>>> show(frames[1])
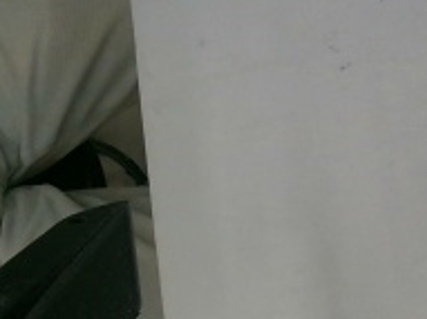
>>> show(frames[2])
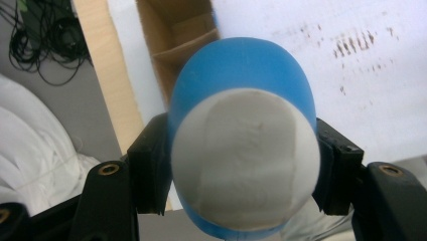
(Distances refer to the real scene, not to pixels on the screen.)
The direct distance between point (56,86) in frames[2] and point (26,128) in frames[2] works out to 28.2 centimetres.
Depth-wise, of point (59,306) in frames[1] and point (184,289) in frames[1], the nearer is point (59,306) in frames[1].
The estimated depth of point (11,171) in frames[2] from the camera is 121.9 centimetres.
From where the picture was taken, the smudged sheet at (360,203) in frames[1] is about 26.3 centimetres away.
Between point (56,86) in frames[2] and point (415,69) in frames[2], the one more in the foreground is point (415,69) in frames[2].
